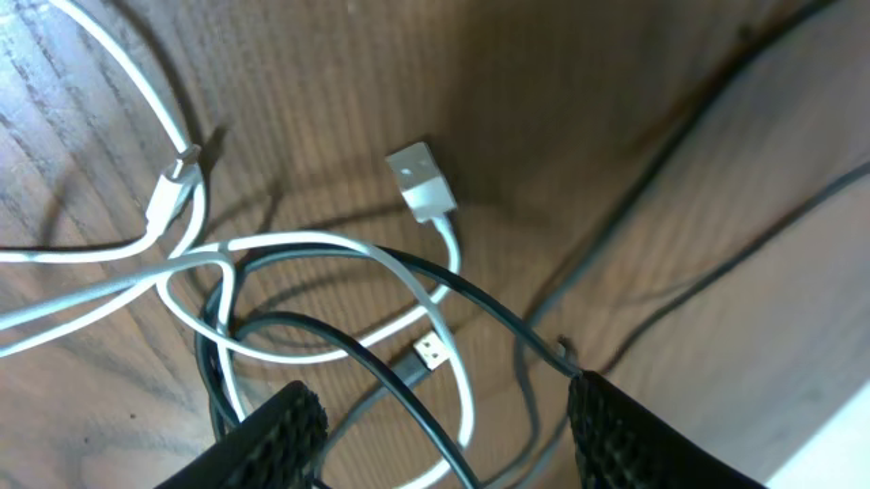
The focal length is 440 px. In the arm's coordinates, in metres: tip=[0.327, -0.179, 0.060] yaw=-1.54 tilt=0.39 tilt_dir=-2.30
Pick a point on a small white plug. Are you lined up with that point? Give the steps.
Small white plug: at (424, 188)
Where the gripper would land: (375, 212)
Gap right in the picture ≈ 0.016 m
Gap up in the picture ≈ 0.010 m
Picture right, in the arm's axes = (cos(yaw), sin(yaw)) = (cos(-1.54), sin(-1.54)) = (0.031, -1.000)
Picture up, in the arm's axes = (-sin(yaw), cos(yaw)) = (1.000, 0.031)
Move = gap right × picture right + gap up × picture up = 0.016 × (0.031, -1.000) + 0.010 × (1.000, 0.031) = (0.010, -0.016) m
Target = tip + move = (0.327, -0.179) + (0.010, -0.016) = (0.337, -0.195) m
Length of the move = √(0.010² + (-0.016)²) = 0.019 m
Lined up (within 0.02 m)? 0.019 < 0.02, so yes
